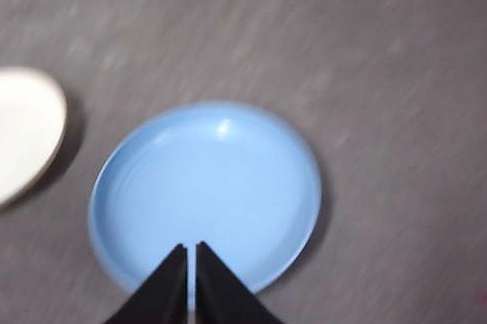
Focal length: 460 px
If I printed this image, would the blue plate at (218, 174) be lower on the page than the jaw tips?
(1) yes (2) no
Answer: (2)
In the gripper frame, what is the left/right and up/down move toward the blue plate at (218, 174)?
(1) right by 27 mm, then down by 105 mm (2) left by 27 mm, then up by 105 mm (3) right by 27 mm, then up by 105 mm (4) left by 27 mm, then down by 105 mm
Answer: (1)
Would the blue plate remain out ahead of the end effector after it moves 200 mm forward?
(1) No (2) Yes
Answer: (2)
